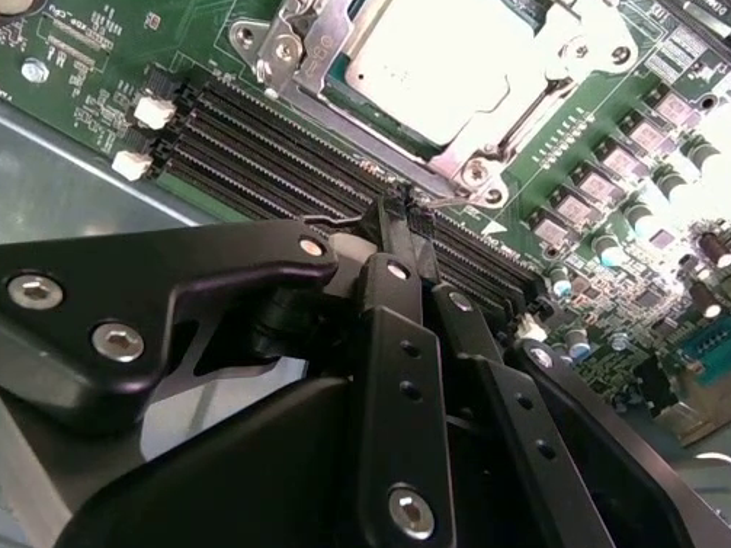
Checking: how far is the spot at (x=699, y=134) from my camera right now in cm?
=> about 17.8 cm
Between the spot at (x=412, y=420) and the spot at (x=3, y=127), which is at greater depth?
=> the spot at (x=3, y=127)
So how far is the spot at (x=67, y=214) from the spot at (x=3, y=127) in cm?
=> about 4.0 cm
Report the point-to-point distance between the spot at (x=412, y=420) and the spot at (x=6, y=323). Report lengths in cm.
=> about 5.1 cm
